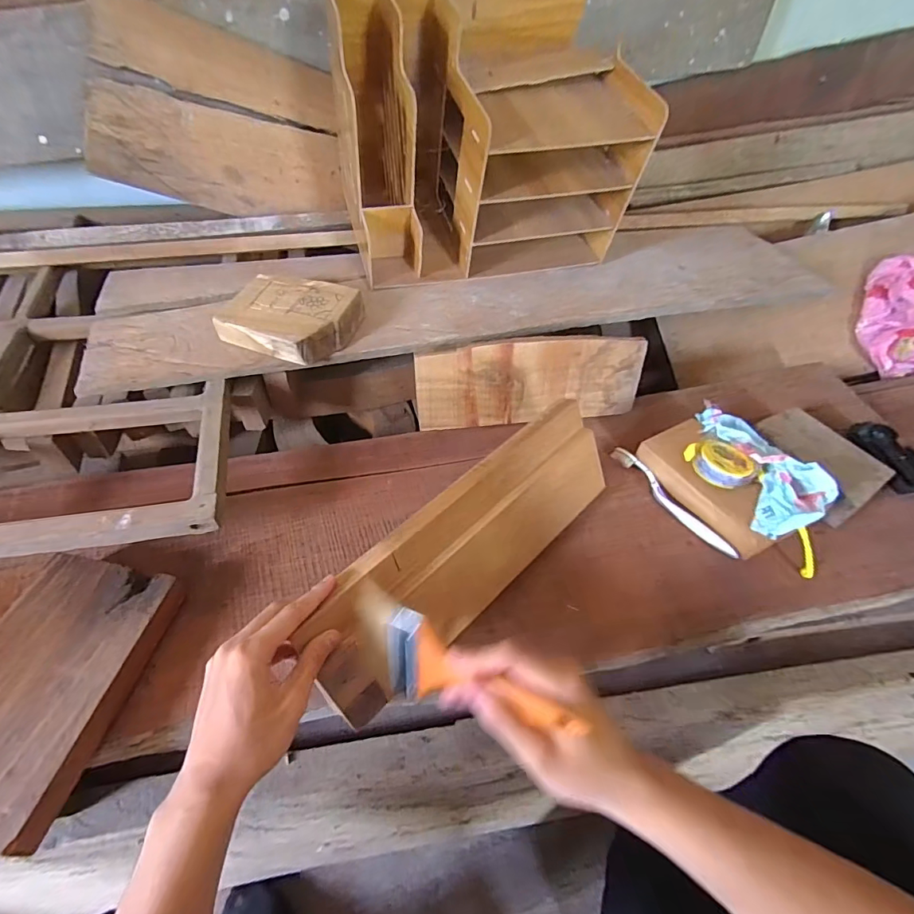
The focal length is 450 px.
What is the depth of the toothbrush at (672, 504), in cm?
56.5
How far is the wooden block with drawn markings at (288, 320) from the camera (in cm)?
62.2
